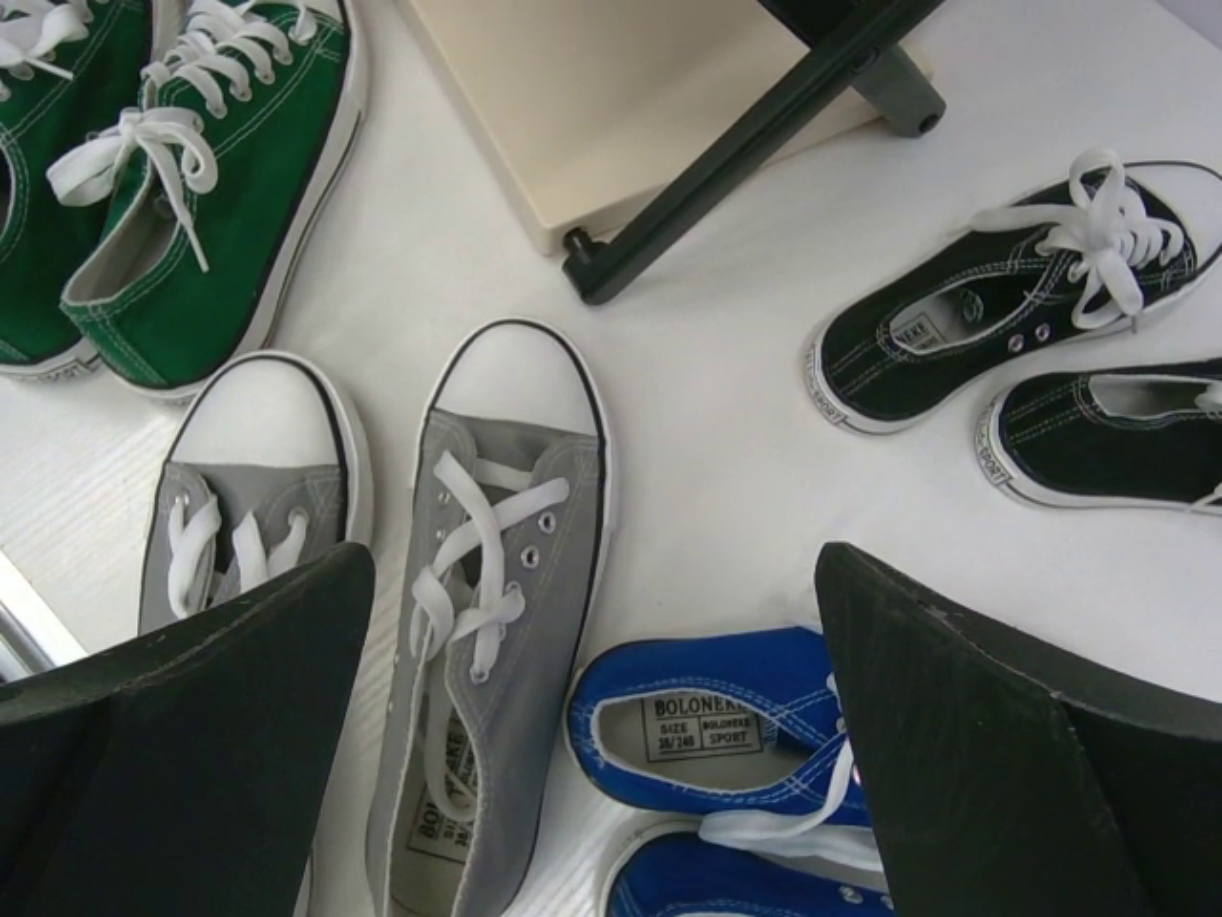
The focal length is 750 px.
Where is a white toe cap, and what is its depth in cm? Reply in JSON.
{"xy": [516, 371], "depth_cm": 32.0}
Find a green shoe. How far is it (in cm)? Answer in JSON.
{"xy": [214, 172], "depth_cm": 28.2}
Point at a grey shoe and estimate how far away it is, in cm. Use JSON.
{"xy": [510, 516], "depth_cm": 28.1}
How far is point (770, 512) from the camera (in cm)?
35.8
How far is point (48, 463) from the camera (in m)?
0.33
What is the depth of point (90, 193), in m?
0.30
